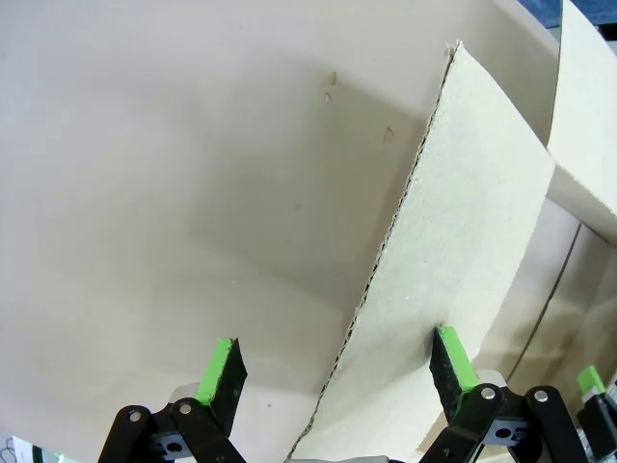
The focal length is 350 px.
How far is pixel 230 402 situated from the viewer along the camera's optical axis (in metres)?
0.115

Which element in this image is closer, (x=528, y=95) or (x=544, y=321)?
(x=528, y=95)

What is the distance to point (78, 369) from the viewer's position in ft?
0.777

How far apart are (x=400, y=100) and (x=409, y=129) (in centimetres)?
2.3

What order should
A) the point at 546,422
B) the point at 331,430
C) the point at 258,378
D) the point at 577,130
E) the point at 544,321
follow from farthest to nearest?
the point at 544,321 → the point at 258,378 → the point at 577,130 → the point at 331,430 → the point at 546,422

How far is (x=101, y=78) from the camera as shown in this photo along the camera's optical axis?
185mm

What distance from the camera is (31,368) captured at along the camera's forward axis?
0.738 feet

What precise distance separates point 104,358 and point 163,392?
5.8 cm

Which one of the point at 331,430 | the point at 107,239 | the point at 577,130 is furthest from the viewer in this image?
the point at 107,239

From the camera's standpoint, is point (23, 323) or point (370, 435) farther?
point (23, 323)

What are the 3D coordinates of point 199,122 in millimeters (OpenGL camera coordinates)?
(-71, 74, -211)

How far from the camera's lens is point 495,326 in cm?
32.8

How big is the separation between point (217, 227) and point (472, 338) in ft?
0.567

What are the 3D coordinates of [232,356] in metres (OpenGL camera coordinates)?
(-0.029, -0.046, -0.128)

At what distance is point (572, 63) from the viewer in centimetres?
16.3

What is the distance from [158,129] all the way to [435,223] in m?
0.180

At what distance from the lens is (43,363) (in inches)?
8.93

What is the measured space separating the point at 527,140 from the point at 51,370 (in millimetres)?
372

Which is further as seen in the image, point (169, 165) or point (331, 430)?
point (169, 165)

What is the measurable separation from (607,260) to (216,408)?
21.08 inches

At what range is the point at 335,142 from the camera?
236mm

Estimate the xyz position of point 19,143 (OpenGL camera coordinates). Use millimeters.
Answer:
(-203, 66, -179)

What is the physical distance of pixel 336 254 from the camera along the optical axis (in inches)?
10.27
